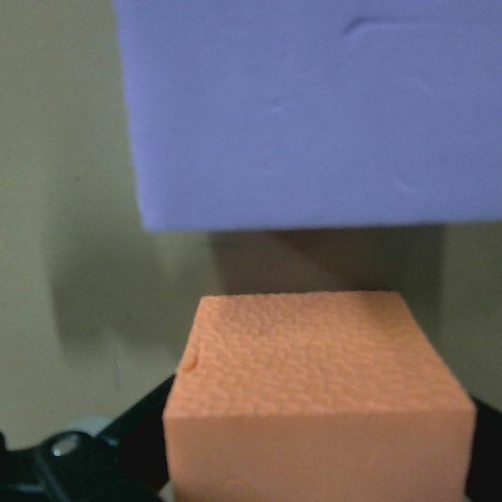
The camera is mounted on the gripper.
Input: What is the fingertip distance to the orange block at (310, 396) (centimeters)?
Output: roughly 6.5 centimeters
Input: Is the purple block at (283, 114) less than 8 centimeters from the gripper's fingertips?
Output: No.
